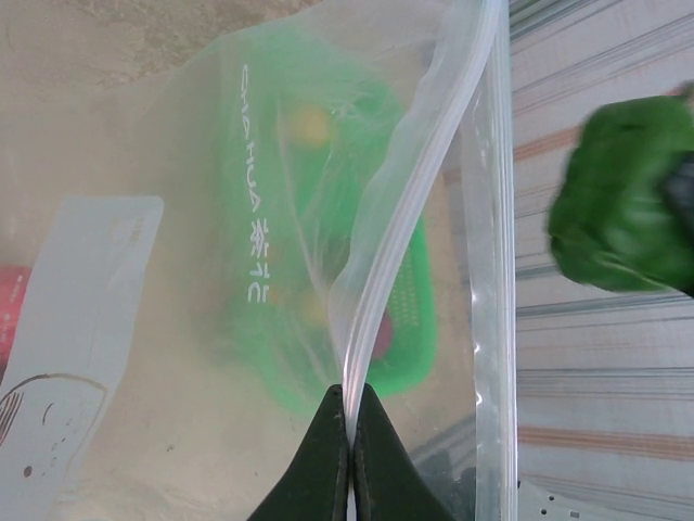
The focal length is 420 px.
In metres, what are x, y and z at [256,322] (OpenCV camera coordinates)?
(-0.089, 0.067, 0.434)

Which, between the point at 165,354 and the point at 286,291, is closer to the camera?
the point at 165,354

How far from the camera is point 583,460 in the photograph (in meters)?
0.724

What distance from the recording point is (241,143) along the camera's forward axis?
46.2 cm

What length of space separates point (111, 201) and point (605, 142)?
36.2cm

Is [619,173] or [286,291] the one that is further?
[286,291]

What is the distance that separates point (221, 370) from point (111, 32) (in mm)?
335

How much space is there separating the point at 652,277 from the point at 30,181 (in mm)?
399

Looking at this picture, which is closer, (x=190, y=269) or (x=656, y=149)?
(x=656, y=149)

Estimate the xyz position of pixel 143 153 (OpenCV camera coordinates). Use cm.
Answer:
(-18.5, -9.7, 39.1)

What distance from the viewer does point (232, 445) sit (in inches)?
15.91

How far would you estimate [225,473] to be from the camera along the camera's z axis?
1.290ft

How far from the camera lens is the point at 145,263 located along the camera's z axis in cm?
37.3

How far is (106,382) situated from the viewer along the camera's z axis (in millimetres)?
334

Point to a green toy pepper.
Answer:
(620, 201)

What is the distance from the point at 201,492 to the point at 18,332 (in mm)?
202

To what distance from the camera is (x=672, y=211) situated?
0.152 m

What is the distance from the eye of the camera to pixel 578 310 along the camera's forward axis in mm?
731

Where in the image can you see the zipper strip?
(380,271)
